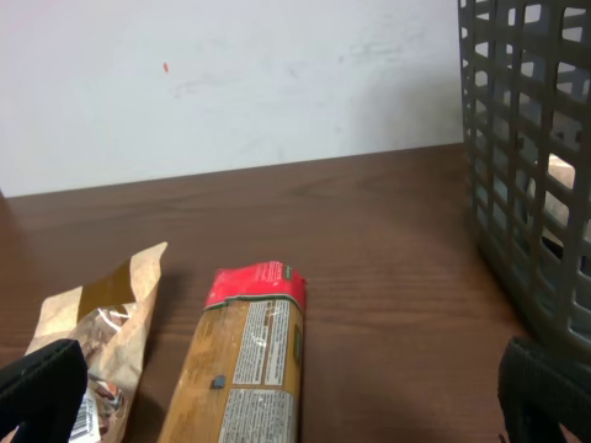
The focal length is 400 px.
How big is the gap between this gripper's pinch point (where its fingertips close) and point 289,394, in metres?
0.173

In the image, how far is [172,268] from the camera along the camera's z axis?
432 millimetres

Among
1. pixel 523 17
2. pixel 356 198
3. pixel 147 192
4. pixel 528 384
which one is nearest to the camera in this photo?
pixel 528 384

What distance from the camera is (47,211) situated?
607 mm

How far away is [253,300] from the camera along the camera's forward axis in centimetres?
32.0

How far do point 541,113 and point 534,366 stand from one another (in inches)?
7.59

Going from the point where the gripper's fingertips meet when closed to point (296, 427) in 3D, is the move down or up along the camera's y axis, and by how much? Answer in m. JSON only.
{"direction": "down", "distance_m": 0.092}

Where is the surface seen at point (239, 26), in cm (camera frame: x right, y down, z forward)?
(-7.6, -26.3, 53.3)

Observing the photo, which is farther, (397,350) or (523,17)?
(397,350)

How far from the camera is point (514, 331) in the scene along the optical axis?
1.003 ft

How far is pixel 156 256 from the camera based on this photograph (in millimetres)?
353

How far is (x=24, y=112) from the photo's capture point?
0.599m

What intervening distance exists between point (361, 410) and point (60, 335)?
0.268 metres

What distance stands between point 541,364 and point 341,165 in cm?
53.9

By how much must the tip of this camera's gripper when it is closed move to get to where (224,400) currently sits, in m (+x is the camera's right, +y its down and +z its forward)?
(-0.039, 0.079, 0.153)

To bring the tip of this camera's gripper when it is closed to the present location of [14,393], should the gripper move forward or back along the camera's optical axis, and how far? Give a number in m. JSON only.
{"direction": "back", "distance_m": 0.028}

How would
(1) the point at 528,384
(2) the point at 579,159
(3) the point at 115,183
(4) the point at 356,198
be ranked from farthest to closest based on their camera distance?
(3) the point at 115,183 > (4) the point at 356,198 > (2) the point at 579,159 > (1) the point at 528,384

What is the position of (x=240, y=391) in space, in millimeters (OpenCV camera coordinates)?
(-35, 108, 251)

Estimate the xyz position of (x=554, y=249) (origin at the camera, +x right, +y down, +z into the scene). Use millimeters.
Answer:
(162, 17, 258)

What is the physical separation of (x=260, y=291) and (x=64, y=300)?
206 mm

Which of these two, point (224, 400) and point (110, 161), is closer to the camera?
point (224, 400)

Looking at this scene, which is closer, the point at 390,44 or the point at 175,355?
the point at 175,355

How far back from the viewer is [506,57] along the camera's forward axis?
0.812 feet

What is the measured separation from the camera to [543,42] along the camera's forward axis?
203 millimetres

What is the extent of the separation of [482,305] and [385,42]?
374 mm

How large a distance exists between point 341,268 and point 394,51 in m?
0.327

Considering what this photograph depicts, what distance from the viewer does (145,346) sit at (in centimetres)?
33.7
